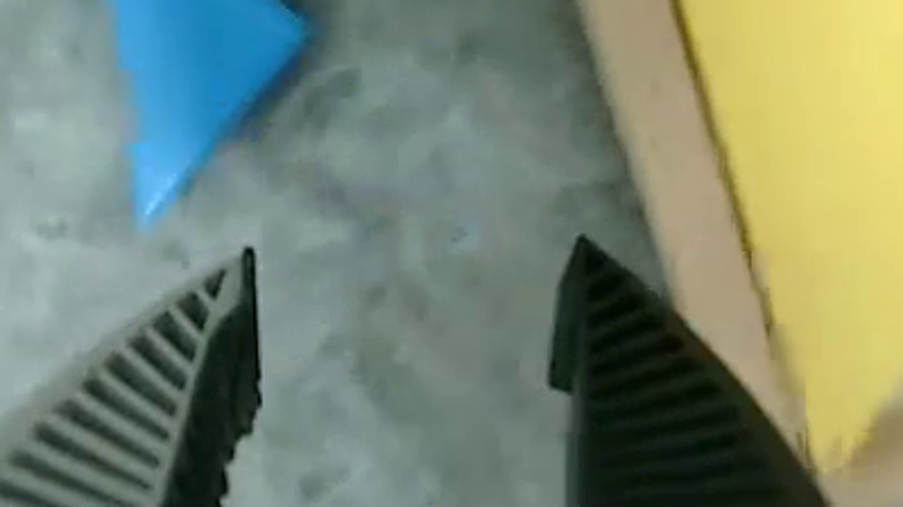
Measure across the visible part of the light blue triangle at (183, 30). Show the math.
True size ≈ 2.4 cm
Opposite edges: (115, 42), (299, 12)
Size in pixels = sqrt((299 - 115)^2 + (42 - 12)^2) = 186 px
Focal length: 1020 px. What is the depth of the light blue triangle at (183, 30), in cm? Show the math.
Distance from the camera = focal length * true size / size in pixels = 1020 * 2.4 / 186 = 13.2 cm
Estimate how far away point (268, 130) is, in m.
0.143
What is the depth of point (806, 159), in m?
0.135
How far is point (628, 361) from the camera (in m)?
0.104
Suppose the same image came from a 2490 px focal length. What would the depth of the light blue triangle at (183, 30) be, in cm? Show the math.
Distance from the camera = focal length * true size / size in pixels = 2490 * 2.4 / 186 = 32.1 cm
